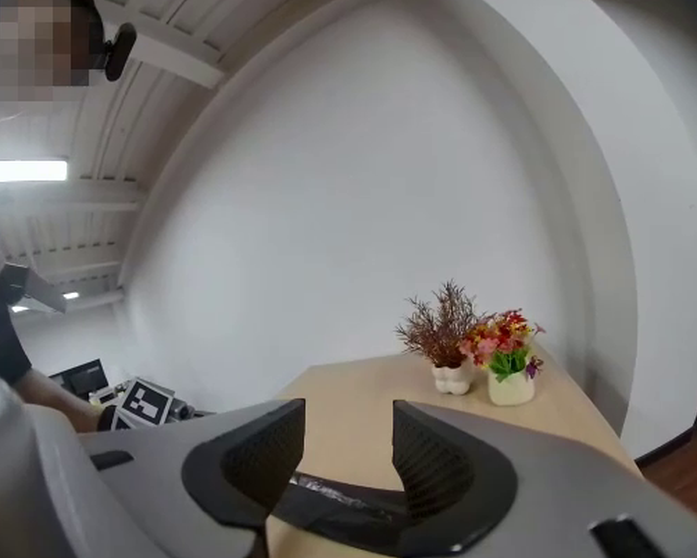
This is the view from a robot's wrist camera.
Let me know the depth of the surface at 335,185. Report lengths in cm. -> 90.5 cm
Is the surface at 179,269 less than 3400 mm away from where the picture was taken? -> yes
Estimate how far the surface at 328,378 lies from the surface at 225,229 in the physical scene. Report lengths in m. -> 1.101 m
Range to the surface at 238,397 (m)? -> 1.469 m
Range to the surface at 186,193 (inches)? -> 54.6 in
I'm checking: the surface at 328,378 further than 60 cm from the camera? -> yes
